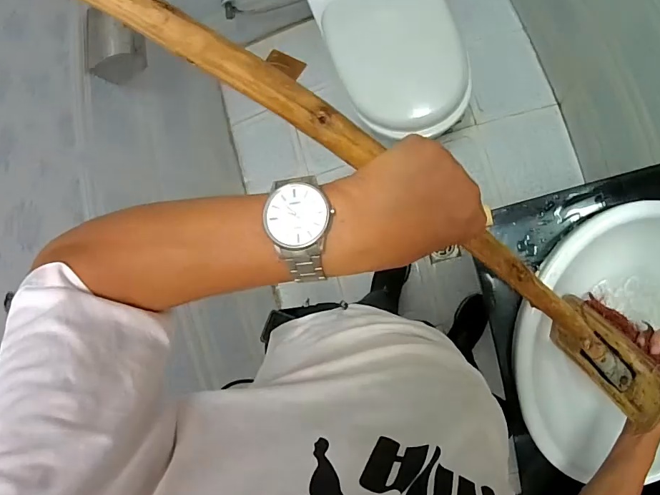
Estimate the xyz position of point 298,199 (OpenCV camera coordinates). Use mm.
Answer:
(-18, -28, 257)

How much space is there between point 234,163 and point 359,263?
1350 millimetres

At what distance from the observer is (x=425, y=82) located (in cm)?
106.3

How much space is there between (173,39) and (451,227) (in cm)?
21.2

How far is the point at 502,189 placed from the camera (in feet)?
4.48

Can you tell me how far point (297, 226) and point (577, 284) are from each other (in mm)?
582

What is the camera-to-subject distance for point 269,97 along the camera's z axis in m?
0.26

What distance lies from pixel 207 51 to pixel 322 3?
38.87 inches

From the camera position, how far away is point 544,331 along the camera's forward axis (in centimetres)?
60.8

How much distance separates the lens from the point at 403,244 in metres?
0.28

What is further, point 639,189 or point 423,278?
point 423,278

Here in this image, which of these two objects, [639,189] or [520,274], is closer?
[520,274]

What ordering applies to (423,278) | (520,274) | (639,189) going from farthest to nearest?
(423,278)
(639,189)
(520,274)

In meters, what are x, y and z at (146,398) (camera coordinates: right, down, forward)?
(-0.114, 0.093, 0.245)

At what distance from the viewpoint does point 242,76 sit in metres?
0.25

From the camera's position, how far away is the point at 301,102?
0.866ft

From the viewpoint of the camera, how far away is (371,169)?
26.9 cm

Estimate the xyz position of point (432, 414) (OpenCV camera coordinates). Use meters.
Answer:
(0.088, 0.142, 0.350)

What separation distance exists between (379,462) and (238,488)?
9.8 cm

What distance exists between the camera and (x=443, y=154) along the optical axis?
11.03 inches

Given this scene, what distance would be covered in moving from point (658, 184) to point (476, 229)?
52.5 cm

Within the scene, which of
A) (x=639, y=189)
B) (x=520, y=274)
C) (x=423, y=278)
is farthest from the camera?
(x=423, y=278)
